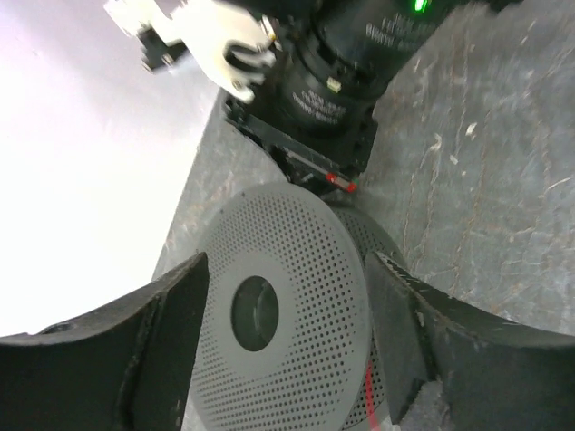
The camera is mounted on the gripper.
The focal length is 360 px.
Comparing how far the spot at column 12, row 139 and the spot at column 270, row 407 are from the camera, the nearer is the spot at column 270, row 407.
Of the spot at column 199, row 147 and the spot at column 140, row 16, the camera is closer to the spot at column 140, row 16.
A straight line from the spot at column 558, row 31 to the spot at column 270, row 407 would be 30.2 centimeters long.
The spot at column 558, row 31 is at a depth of 21.8 centimeters.
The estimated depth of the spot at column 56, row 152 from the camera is 42.7 centimeters.
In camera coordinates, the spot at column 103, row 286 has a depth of 51.4 centimeters.
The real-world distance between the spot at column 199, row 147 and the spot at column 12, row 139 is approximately 21.1 centimeters.
